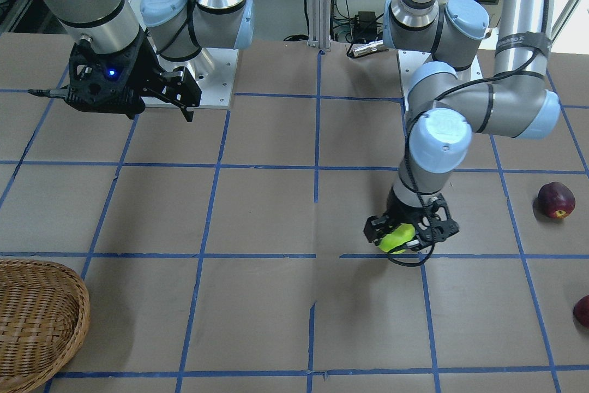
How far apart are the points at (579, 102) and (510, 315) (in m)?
0.722
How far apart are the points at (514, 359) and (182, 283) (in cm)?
70.2
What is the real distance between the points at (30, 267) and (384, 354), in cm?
71.4
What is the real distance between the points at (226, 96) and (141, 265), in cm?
50.4
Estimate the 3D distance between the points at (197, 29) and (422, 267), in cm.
77.4
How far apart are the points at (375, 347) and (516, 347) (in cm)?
28.8
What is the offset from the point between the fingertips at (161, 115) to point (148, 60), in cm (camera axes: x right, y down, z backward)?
4.4, -4.4, 12.6
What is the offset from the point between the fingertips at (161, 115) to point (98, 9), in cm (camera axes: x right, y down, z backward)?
4.0, -6.5, 21.7
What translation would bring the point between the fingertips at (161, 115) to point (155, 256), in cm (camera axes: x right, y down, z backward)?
-11.7, 26.1, -21.6
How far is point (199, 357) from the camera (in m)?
0.737
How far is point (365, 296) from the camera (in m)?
0.815
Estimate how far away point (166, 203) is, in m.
0.902
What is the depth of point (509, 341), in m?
0.779
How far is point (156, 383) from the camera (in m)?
0.713
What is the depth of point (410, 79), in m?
0.595
